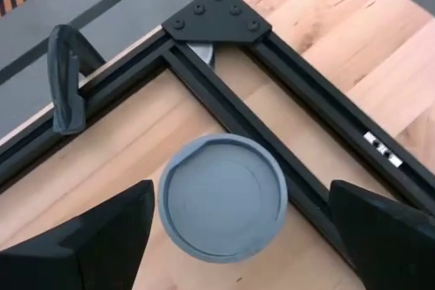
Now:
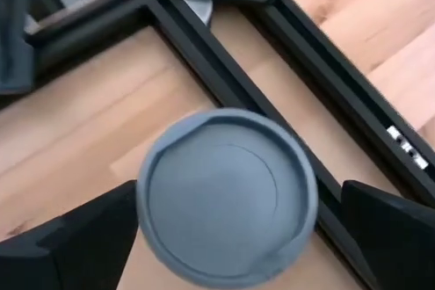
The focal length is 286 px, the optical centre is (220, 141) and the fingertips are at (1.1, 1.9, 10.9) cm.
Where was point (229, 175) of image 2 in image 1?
[226, 182]
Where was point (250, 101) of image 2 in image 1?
[248, 122]
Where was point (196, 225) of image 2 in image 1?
[203, 220]
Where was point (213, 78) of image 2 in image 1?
[217, 107]
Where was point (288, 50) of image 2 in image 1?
[278, 77]
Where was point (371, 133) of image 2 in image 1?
[350, 139]
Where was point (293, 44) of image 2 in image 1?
[281, 72]
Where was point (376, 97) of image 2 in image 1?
[355, 107]
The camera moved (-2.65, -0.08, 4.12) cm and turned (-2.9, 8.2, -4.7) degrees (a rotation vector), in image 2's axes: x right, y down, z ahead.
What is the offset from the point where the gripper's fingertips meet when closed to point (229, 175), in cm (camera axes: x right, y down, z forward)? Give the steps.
In image 1: (226, 182)
Lens distortion: small
With the camera's turn undone = (226, 182) rotated by (2.9, -8.2, 4.7) degrees = (182, 166)
Shift in x = 182 - 229 = -47 px
Pixels from centre = 182 - 220 = -38 px
Depth = (focal length * move right - pixels from centre * move ahead) / shift = (286 * (-2.65) - (-38) * 4.12) / (-47) = (-757.9 - (-156.56)) / (-47) = -601.34 / (-47) = 12.8 cm
Right of the camera = (x - centre x) * depth / focal length = (229 - 220) * 12.8 / 286 = 0.4 cm
Down from the camera = (y - centre y) * depth / focal length = (175 - 141) * 12.8 / 286 = 1.5 cm
Offset = (right, down, depth) - fingertips = (0.4, 1.5, 12.8) - (1.1, 1.9, 10.9) = (-0.7, -0.4, 1.9) cm
Between the fingers? no
